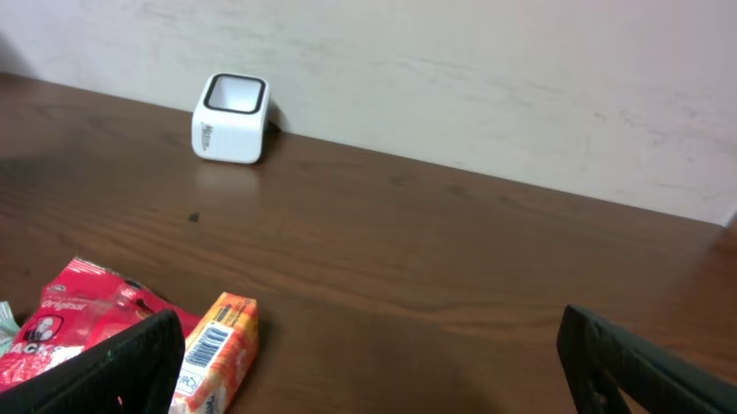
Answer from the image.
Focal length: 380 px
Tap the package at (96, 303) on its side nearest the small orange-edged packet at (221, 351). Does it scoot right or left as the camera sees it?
Left
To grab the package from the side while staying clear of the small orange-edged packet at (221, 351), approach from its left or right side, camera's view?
Left
